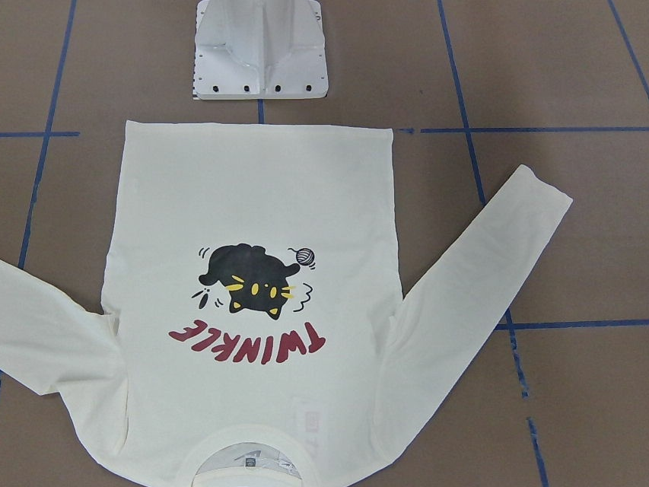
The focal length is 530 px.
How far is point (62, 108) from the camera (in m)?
1.00
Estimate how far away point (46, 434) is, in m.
0.76
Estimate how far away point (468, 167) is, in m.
0.99
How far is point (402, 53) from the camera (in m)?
1.11
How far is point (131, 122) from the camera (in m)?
0.98
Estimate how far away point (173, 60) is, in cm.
106.5
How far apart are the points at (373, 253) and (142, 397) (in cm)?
43.3
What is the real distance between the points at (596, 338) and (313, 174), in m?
0.55
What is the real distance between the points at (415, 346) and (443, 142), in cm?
41.8
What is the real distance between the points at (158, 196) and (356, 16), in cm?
59.7
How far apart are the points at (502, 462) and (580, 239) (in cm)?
42.2
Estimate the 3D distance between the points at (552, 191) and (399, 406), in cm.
50.2
